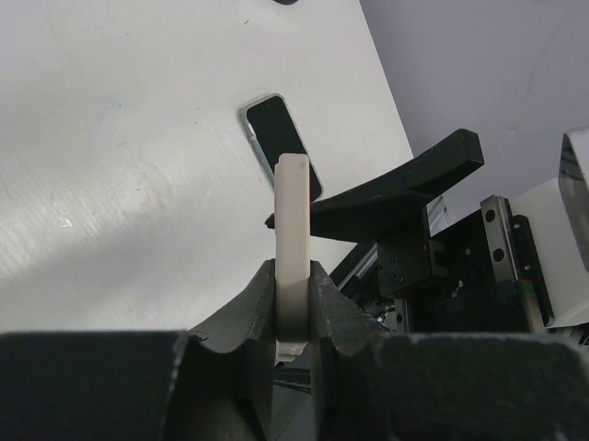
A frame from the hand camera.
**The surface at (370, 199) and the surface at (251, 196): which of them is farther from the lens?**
The surface at (251, 196)

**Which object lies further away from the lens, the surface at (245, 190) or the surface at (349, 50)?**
The surface at (349, 50)

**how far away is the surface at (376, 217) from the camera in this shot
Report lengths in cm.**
Roughly 20.9 cm

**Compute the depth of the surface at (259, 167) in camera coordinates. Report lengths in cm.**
Roughly 44.1 cm

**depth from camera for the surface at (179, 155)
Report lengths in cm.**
Roughly 37.1 cm

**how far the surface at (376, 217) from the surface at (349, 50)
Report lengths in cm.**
Roughly 47.9 cm

